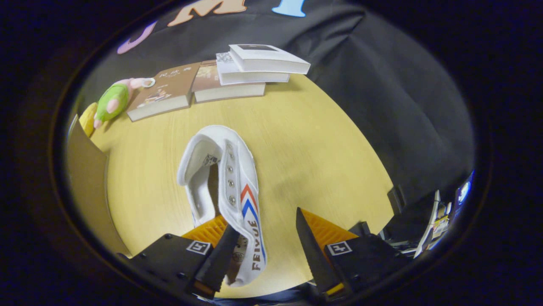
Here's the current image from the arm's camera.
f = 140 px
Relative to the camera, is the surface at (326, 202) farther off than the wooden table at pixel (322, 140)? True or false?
false
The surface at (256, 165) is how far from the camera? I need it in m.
0.223 m
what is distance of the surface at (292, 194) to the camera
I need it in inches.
8.4 in
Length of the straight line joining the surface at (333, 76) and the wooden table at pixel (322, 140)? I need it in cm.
74.0 cm
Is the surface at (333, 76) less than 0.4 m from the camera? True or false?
false
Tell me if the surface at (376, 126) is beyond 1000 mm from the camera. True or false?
false
